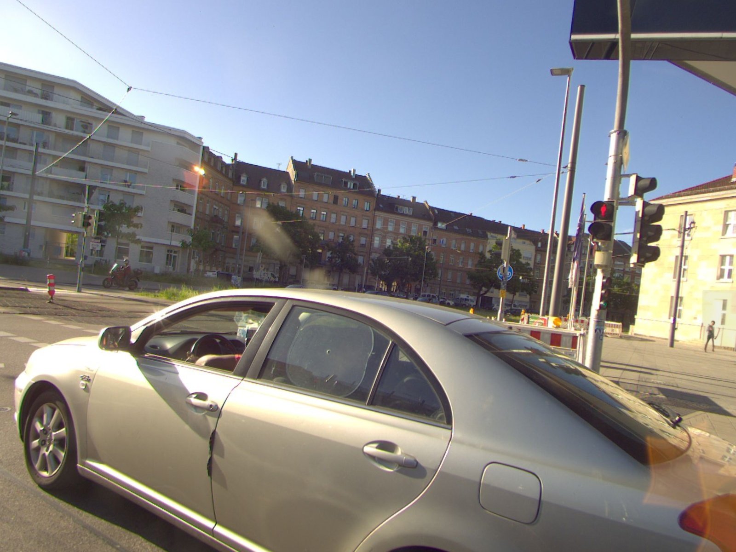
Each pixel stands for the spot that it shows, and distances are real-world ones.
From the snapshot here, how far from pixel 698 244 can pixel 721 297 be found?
490cm

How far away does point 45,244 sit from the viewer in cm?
5663

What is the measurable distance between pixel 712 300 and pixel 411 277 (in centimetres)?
4542

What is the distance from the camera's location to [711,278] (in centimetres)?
3760

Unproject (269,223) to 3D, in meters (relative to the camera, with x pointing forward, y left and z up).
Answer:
(65.84, 14.21, 7.22)

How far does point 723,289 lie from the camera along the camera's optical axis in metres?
36.6

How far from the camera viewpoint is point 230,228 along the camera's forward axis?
78.2m

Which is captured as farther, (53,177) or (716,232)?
(53,177)

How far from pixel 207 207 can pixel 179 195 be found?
8.34 m

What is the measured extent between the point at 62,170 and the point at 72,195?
3.10m

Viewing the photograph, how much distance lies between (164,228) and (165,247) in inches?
101

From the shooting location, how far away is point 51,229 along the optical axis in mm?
55816

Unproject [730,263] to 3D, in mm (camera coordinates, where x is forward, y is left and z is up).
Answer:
(36737, -29392, 948)

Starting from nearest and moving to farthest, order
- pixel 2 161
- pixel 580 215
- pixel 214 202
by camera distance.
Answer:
pixel 580 215 → pixel 2 161 → pixel 214 202

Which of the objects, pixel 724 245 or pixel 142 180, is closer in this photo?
pixel 724 245

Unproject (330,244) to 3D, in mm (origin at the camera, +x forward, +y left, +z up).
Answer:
(69412, 5686, 4522)

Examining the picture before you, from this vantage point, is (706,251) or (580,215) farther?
(706,251)

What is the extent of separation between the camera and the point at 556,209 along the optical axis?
14.1m

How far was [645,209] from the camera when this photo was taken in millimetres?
5936

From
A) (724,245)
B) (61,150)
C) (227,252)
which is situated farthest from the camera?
(227,252)

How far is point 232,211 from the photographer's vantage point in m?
78.2

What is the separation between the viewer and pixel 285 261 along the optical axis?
71.2 metres

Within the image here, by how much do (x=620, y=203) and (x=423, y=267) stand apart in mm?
65819
